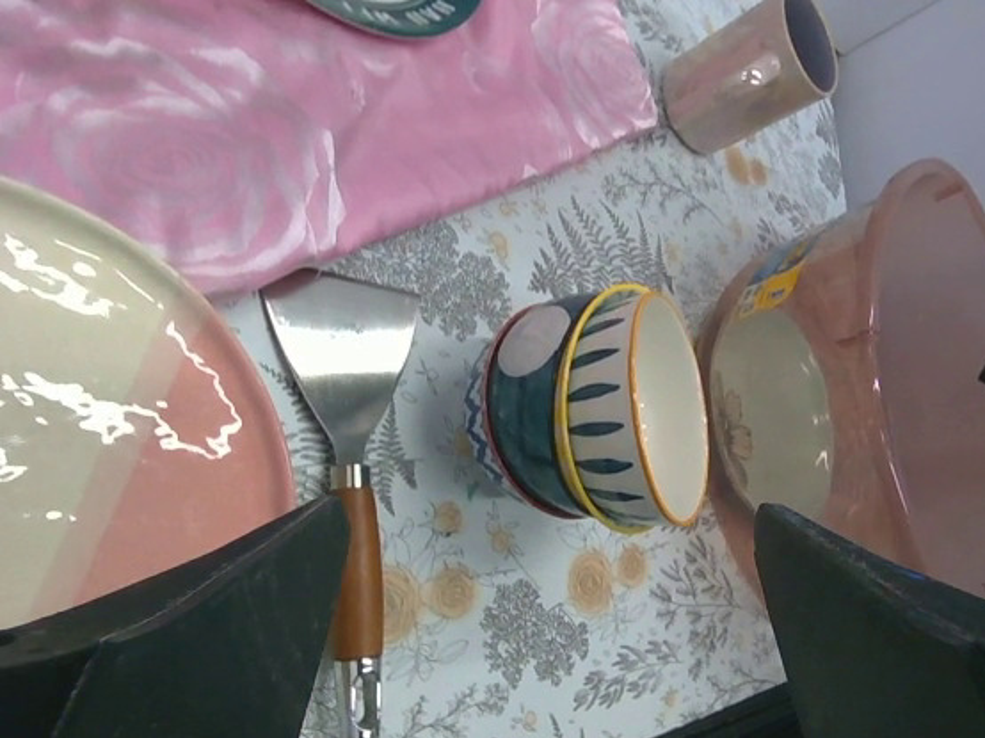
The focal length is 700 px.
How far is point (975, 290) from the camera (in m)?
0.676
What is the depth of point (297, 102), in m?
0.327
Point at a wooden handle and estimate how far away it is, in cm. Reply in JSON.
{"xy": [358, 623], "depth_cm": 30.8}
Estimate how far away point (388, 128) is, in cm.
37.0
